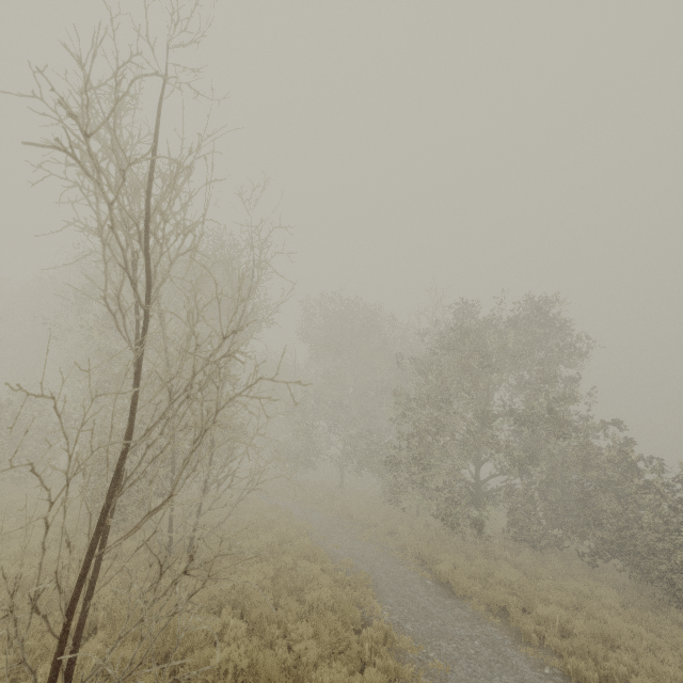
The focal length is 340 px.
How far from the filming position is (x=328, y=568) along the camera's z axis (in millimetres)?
10672

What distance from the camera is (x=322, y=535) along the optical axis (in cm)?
1548

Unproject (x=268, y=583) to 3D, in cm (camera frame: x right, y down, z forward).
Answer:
(-192, 634, 896)

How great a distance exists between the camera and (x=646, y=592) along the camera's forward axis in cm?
1198

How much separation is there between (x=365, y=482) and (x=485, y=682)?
96.6 ft

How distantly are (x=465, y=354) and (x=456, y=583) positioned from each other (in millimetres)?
8659

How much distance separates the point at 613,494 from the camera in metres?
13.8

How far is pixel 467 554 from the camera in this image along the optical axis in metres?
14.1

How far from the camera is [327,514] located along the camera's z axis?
19.6 m

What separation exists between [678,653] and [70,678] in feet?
41.9

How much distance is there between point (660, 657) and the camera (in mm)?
7961

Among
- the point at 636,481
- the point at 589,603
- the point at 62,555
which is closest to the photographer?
the point at 62,555

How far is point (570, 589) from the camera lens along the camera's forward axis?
11.1m

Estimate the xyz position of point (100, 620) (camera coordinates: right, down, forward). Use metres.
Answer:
(-4.61, 5.35, 6.55)

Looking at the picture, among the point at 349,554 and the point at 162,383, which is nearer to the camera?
the point at 162,383

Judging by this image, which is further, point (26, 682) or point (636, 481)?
point (636, 481)

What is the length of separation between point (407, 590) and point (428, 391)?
9.11 metres

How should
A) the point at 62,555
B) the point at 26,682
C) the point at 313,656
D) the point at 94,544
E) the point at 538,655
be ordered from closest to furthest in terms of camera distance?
the point at 94,544 → the point at 26,682 → the point at 313,656 → the point at 538,655 → the point at 62,555

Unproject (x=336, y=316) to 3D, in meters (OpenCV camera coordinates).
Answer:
(-0.39, -2.01, 27.42)

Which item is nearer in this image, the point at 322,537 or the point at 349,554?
the point at 349,554

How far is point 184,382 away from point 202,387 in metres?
11.0

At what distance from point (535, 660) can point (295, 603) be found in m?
5.59

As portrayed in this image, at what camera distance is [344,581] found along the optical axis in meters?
10.4
